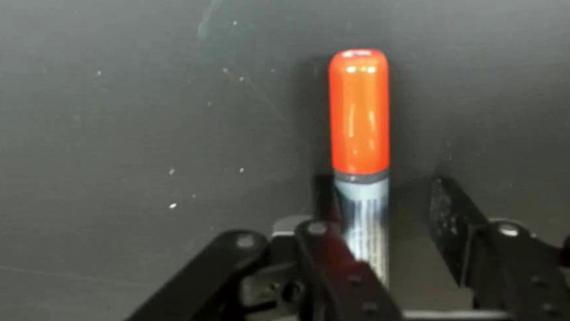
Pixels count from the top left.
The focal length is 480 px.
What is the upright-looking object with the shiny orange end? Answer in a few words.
A capped marker
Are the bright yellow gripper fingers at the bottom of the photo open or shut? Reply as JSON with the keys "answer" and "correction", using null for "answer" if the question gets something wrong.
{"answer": null, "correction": "The gripper fingers are black, not bright yellow."}
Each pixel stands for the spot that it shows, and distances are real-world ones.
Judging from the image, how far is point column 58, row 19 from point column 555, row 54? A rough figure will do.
Approx. 157 millimeters
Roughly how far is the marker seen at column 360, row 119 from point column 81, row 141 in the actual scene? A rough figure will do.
Approx. 94 millimeters
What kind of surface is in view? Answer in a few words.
A dark grey, slightly scuffed surface
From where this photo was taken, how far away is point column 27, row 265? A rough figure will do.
Approx. 182 millimeters
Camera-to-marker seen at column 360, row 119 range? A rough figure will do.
Approx. 142 millimeters
